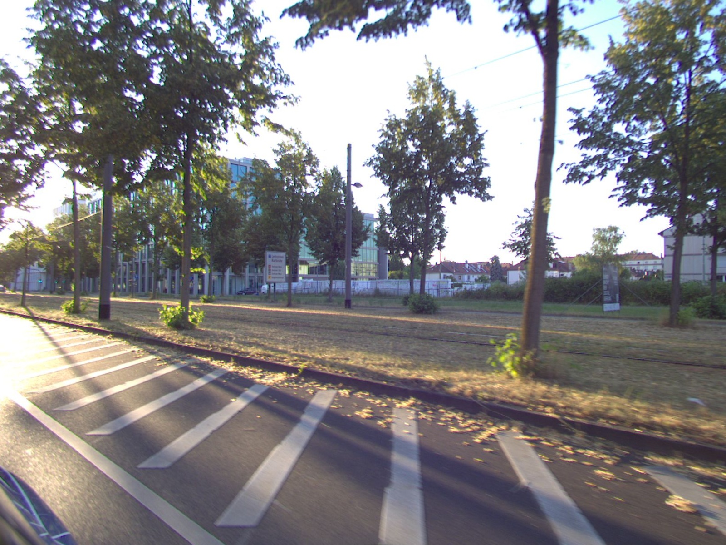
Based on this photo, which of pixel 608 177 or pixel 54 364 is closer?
pixel 54 364

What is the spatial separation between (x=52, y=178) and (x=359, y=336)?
695 inches

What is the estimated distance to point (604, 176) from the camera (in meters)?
15.0

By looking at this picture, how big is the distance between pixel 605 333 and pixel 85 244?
57.3 meters

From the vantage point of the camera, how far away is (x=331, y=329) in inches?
534

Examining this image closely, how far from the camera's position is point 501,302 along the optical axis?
41662 mm

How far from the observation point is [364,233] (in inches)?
1748

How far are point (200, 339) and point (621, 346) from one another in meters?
9.29

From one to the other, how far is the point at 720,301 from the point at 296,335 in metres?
22.2

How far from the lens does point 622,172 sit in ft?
48.4

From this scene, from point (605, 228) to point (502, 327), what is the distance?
6879cm

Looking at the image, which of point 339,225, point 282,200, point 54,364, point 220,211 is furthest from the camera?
point 339,225

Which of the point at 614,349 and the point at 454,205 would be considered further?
the point at 454,205

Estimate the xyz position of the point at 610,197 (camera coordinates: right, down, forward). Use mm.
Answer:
(8259, -2430, 14725)

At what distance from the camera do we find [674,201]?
13683 mm

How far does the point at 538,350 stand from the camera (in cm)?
888

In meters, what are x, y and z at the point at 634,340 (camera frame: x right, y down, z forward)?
(6.30, 1.54, 10.26)

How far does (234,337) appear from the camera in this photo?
11.0 metres

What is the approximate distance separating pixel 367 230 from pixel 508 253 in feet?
57.4

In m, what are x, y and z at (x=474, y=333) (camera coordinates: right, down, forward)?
(3.02, 1.61, 12.11)

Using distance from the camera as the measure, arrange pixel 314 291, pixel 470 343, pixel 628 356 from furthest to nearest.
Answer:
pixel 314 291 > pixel 470 343 > pixel 628 356

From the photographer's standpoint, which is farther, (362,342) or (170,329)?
(170,329)

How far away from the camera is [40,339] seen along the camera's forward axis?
12.9 metres
